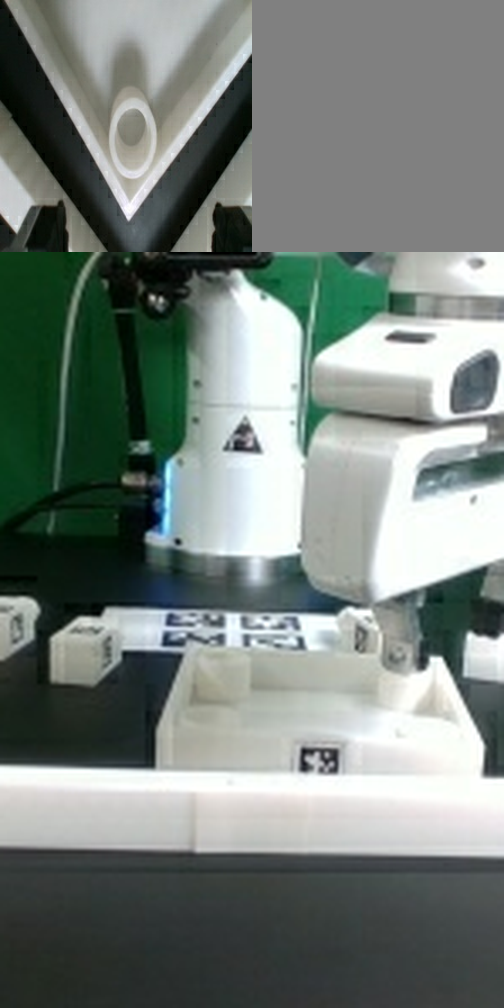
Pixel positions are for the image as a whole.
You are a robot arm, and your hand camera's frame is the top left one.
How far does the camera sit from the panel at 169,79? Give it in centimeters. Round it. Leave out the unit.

14

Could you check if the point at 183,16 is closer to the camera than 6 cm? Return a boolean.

false

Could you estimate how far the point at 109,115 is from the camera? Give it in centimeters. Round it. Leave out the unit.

15

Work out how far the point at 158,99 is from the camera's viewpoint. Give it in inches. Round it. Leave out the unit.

6

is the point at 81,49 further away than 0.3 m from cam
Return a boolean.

false

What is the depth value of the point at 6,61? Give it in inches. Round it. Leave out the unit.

5

